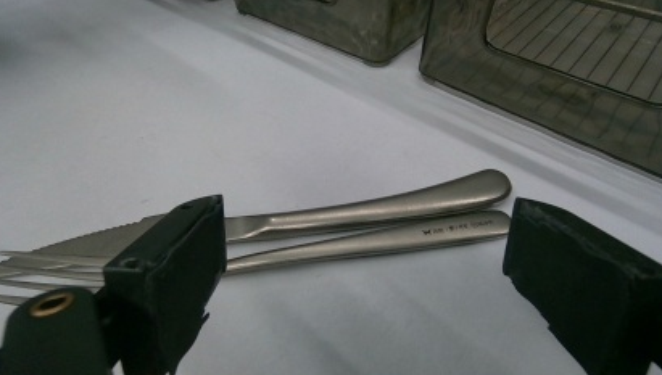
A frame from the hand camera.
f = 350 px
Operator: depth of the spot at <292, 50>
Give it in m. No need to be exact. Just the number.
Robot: 0.24
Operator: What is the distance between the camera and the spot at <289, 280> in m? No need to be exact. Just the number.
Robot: 0.14
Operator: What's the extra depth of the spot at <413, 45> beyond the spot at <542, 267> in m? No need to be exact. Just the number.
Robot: 0.16
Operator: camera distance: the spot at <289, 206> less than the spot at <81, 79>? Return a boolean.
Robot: true
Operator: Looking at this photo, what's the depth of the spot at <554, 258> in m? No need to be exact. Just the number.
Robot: 0.07
